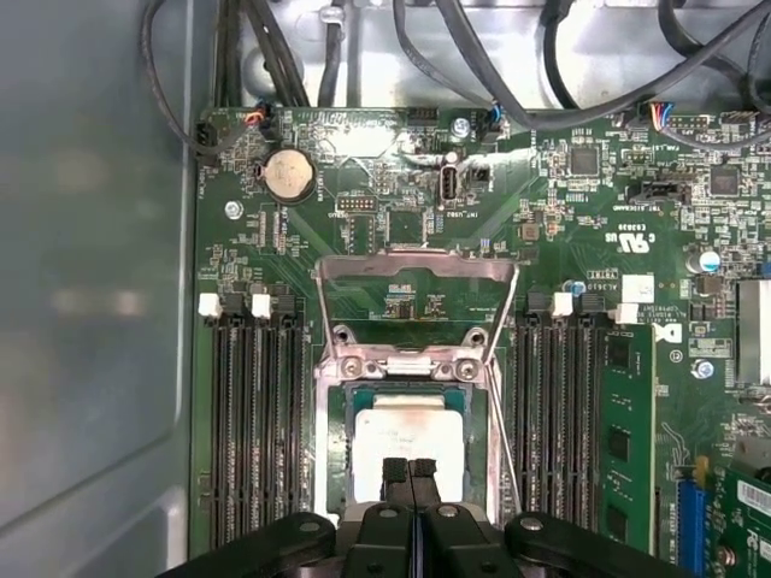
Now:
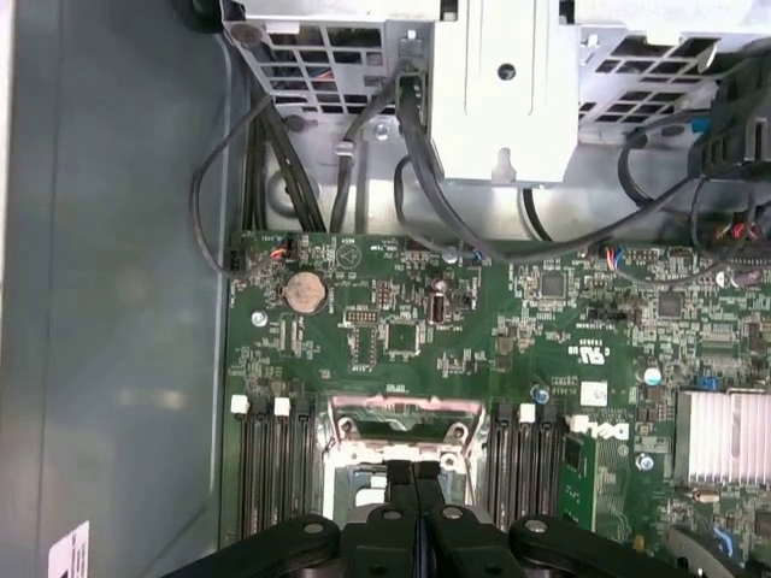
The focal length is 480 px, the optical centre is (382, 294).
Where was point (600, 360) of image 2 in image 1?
[644, 248]
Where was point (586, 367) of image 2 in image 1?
[627, 257]
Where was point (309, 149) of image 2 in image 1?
[291, 23]
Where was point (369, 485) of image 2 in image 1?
[371, 404]
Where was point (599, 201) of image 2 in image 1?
[633, 70]
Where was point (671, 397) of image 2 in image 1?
[731, 291]
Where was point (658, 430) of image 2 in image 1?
[717, 330]
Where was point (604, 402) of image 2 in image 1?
[650, 299]
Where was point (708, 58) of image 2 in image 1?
out of view
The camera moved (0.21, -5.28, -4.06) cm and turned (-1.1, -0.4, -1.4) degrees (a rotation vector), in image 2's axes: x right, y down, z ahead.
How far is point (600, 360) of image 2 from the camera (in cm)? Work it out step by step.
Same point in image 1: (644, 248)
Lens distortion: small
Without the rotation = (644, 248) rotated by (1.1, 0.4, 1.4) degrees = (650, 245)
Disparity in y = 245 - 360 = -115 px
Pixels from centre = 245 - 294 = -49 px
Depth = (focal length * move down - pixels from centre * move ahead) / disparity = (480 * (-5.28) - (-49) * (-4.06)) / (-115) = (-2534.4 - 198.94) / (-115) = -2733.34 / (-115) = 23.8 cm
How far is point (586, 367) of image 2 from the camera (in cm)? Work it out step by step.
Same point in image 1: (627, 257)
Lens distortion: small
Without the rotation = (627, 257) rotated by (1.1, 0.4, 1.4) degrees = (633, 254)
Disparity in y = 254 - 367 = -113 px
Pixels from centre = 254 - 294 = -40 px
Depth = (focal length * move down - pixels from centre * move ahead) / disparity = (480 * (-5.28) - (-40) * (-4.06)) / (-113) = (-2534.4 - 162.4) / (-113) = -2696.8 / (-113) = 23.9 cm
